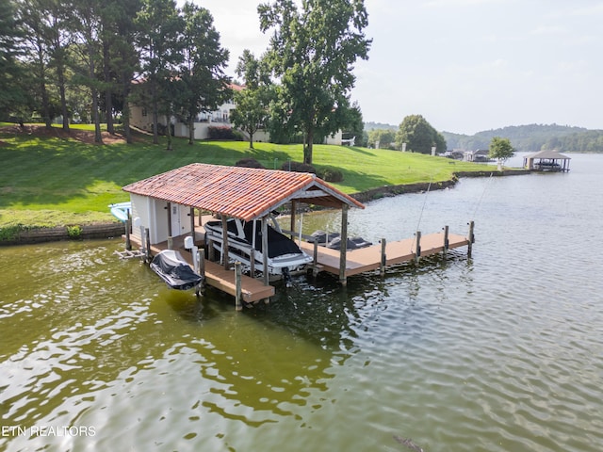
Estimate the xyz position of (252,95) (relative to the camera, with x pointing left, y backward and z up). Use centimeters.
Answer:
(594, -4950, 1598)

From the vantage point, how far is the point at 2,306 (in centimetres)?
1474

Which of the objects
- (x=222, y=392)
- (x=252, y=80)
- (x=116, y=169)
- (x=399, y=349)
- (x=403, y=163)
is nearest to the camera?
(x=222, y=392)

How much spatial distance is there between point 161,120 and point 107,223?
41568mm

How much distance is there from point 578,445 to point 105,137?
177 ft

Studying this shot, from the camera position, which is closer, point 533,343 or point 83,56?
point 533,343

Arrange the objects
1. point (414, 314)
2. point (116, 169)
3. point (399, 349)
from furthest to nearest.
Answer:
point (116, 169)
point (414, 314)
point (399, 349)

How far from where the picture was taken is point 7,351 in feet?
38.9

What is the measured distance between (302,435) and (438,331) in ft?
22.2

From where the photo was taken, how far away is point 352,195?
39.4m

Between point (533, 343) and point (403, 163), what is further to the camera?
point (403, 163)

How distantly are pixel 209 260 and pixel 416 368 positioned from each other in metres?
10.9

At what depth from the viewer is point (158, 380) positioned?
10.6m

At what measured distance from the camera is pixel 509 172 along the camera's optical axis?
7819 centimetres

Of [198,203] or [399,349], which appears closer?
[399,349]

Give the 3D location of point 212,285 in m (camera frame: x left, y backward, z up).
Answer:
(3.70, -16.78, -2.48)

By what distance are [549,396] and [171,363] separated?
10115 mm

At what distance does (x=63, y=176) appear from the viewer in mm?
34188

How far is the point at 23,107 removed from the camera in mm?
46031

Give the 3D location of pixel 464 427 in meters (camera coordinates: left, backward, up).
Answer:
(-3.69, -9.18, -4.59)

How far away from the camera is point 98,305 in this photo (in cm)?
1510

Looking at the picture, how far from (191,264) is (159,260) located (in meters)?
1.89

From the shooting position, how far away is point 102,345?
12367 mm
